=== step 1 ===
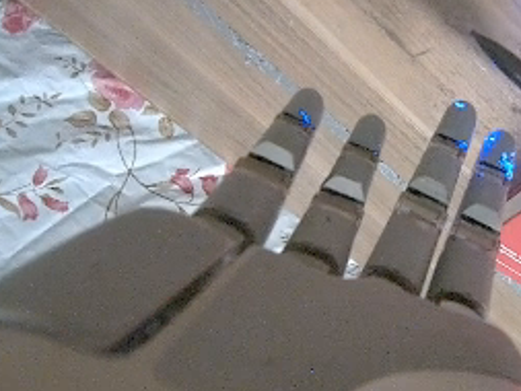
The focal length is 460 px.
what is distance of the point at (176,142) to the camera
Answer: 58.8cm.
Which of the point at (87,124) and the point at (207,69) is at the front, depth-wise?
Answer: The point at (207,69).
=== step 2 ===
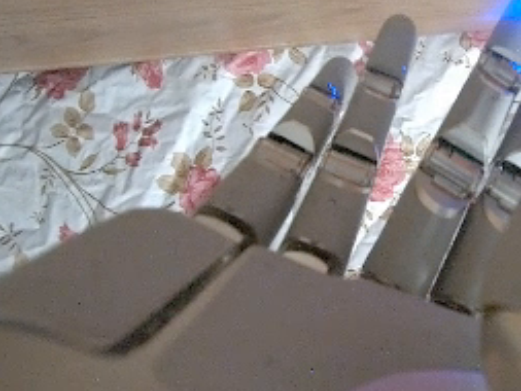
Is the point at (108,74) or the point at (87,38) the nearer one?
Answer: The point at (87,38).
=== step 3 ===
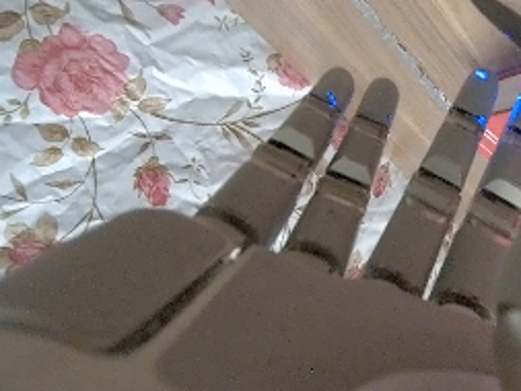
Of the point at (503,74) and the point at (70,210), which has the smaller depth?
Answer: The point at (503,74).
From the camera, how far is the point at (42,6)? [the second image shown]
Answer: 44.6cm.
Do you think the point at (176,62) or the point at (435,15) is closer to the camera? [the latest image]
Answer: The point at (435,15).
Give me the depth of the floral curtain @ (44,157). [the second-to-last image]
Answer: 62.0cm.
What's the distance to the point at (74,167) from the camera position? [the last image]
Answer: 53.5cm.
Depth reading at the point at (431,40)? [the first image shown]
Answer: 21.0cm.
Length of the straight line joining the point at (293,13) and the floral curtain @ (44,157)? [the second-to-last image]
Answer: 32.6cm.
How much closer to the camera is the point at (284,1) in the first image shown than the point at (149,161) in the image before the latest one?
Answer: 32.7cm.
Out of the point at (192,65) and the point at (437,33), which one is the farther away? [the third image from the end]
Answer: The point at (192,65).
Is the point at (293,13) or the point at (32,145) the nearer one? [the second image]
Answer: The point at (293,13).
